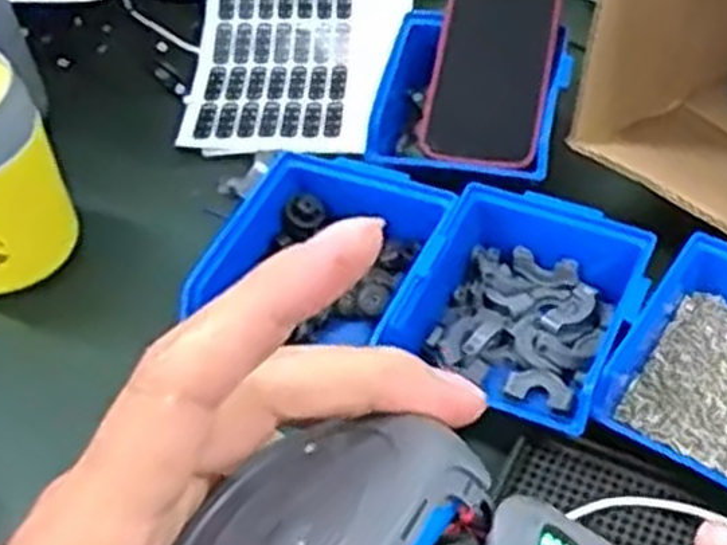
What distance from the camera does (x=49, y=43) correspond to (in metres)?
0.843

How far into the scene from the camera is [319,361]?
24.6cm

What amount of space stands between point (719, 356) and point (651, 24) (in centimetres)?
20.2

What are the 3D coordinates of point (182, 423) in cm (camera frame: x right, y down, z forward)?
(-3.7, 3.1, 22.0)

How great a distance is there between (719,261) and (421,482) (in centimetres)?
39.8

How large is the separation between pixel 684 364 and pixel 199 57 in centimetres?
44.9

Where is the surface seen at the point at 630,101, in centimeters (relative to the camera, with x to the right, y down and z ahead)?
(16.9, -10.8, 64.2)

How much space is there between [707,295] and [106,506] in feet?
1.478

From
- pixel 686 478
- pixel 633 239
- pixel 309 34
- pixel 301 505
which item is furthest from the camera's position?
pixel 309 34

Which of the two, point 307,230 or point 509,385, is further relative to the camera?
point 307,230

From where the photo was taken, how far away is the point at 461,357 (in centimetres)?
58.2

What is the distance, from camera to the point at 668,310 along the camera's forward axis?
0.570 meters

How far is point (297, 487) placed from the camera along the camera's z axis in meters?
0.254

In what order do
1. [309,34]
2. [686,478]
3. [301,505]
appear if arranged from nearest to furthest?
[301,505], [686,478], [309,34]

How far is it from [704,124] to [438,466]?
50.2 cm

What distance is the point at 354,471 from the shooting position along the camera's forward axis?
0.796 ft

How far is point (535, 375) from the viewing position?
1.920ft

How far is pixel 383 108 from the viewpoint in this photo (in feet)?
2.296

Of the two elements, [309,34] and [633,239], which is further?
[309,34]

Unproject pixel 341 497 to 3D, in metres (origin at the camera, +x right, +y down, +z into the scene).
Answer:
(-0.004, 0.051, 0.238)

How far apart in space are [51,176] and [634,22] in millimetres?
355

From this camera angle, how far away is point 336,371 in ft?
0.807
